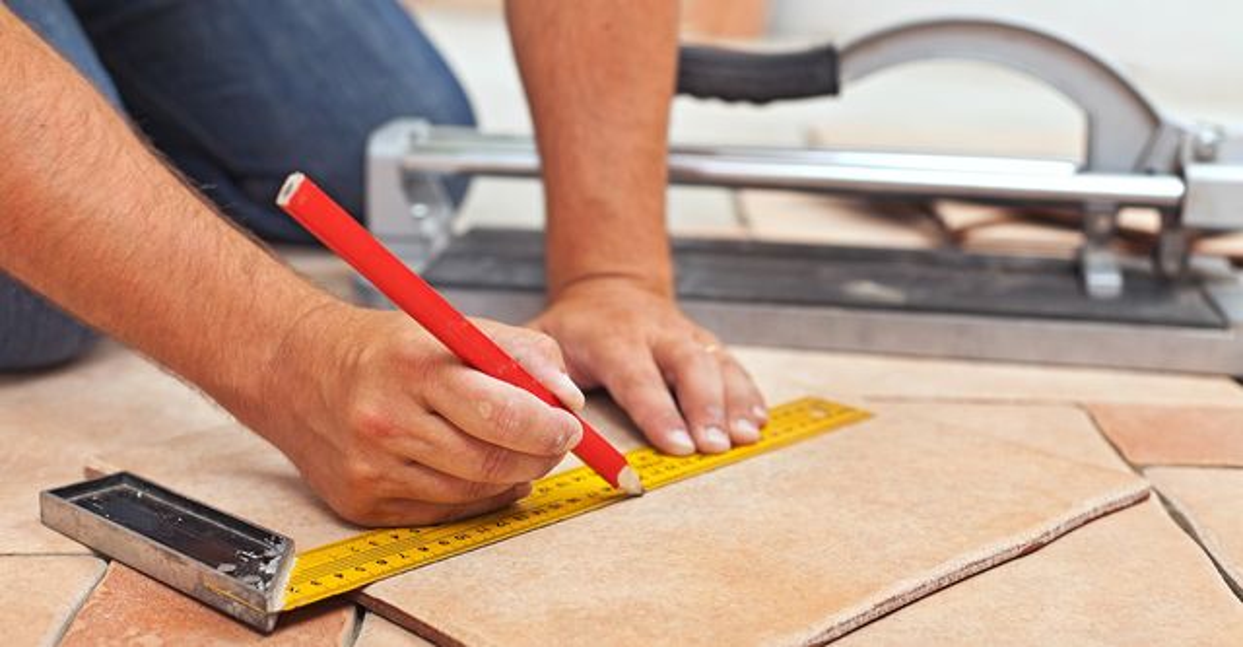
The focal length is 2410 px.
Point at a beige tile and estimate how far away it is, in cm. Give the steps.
Pixel: (1018, 426)
Edge pixels: (863, 403), (1125, 463)
Apparent size = √((1125 − 863)² + (463 − 403)²) = 269 px
True size ≈ 14.0 cm
Distance from the camera = focal length × true size / apparent size = 2410 × 14.0 / 269 = 125.4 cm
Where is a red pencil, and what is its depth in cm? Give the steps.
Pixel: (436, 313)
Edge pixels: (284, 185), (641, 488)
Apparent size = √((641 − 284)² + (488 − 185)²) = 468 px
True size ≈ 18.3 cm
Distance from the camera = focal length × true size / apparent size = 2410 × 18.3 / 468 = 94.2 cm
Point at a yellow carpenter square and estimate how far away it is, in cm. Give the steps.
Pixel: (535, 510)
Edge pixels: (290, 585), (861, 410)
Apparent size = √((861 − 290)² + (585 − 410)²) = 597 px
True size ≈ 25.5 cm
Distance from the camera = focal length × true size / apparent size = 2410 × 25.5 / 597 = 102.9 cm
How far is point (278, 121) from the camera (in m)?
1.587
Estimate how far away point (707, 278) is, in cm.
144.9
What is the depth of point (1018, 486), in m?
1.107
